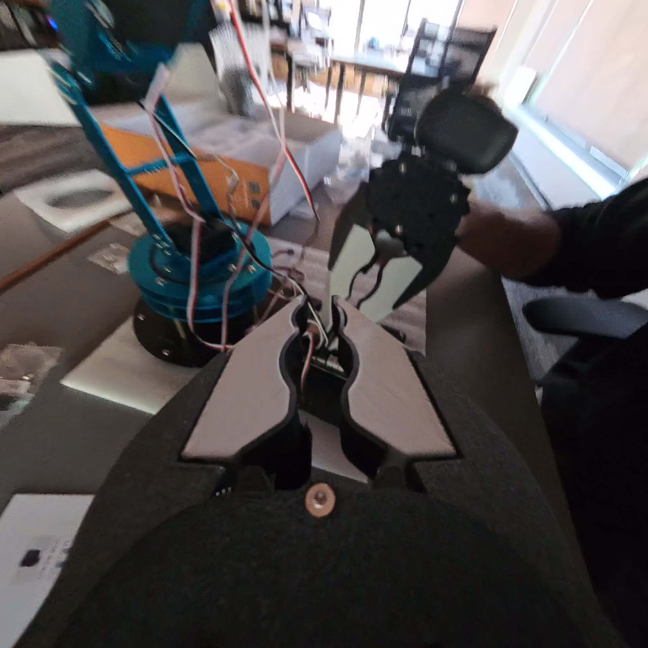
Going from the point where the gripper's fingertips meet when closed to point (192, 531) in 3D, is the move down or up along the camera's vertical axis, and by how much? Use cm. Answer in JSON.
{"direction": "down", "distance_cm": 5.0}

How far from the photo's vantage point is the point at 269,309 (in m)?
0.300

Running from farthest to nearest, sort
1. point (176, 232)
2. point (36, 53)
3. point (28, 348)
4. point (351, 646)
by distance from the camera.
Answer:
1. point (36, 53)
2. point (28, 348)
3. point (176, 232)
4. point (351, 646)

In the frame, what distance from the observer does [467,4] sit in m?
4.010

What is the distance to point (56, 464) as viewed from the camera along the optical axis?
19.8cm

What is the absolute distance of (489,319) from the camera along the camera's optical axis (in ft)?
1.161

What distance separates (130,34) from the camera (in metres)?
0.142

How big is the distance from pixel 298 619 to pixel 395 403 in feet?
0.159

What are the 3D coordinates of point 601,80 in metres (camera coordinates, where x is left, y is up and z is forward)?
(-2.339, 2.049, 2.287)

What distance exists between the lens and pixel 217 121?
0.552 metres

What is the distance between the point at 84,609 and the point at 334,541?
0.037 m

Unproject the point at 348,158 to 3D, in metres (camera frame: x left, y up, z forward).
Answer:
(-0.053, 0.356, 0.584)

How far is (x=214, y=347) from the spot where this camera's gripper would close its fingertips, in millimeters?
121

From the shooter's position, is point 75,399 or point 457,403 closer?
point 457,403

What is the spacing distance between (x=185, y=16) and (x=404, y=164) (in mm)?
151

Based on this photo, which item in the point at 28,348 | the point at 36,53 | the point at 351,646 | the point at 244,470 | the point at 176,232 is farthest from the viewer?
the point at 36,53

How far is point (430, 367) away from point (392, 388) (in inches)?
0.67

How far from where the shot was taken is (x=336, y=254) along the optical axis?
0.216m

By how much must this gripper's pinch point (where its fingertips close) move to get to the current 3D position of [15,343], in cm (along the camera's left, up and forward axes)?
(29.1, -3.3, 10.3)

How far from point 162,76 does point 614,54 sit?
3.810 m

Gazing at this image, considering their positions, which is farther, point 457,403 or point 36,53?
point 36,53

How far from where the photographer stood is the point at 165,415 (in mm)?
72

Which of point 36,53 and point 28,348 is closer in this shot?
point 28,348

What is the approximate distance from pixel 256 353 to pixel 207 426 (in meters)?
0.030

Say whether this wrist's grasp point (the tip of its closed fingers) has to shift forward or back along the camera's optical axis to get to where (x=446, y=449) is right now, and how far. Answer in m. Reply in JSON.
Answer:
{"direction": "back", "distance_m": 0.088}

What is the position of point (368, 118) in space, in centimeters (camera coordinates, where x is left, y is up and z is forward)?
(-61.7, 283.5, 375.3)

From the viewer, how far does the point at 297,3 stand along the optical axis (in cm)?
355.6
